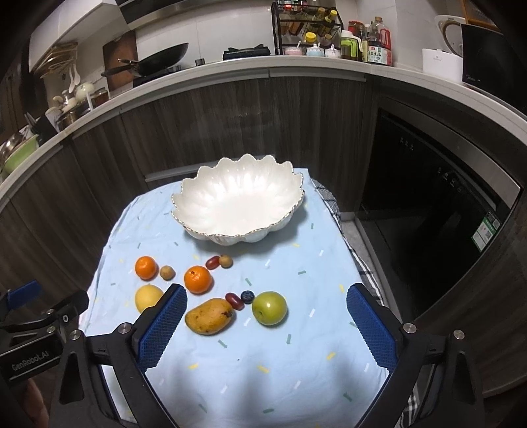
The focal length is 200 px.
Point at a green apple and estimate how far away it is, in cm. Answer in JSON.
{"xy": [269, 308], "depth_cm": 24.9}
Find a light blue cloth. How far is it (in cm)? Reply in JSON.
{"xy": [280, 355], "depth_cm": 23.4}
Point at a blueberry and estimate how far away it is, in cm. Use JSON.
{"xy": [247, 296], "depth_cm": 29.5}
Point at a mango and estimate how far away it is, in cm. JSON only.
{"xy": [209, 315], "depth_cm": 25.2}
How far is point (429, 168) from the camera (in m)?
0.398
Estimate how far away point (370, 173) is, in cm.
75.1
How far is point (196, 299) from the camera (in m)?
0.307
